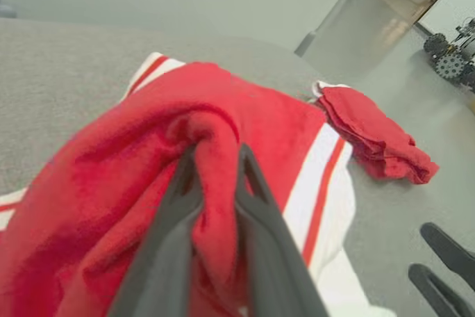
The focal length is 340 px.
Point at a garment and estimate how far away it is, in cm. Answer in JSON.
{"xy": [389, 154], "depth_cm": 38.7}
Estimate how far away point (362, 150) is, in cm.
40.5
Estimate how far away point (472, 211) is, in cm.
134.6
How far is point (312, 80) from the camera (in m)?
0.523
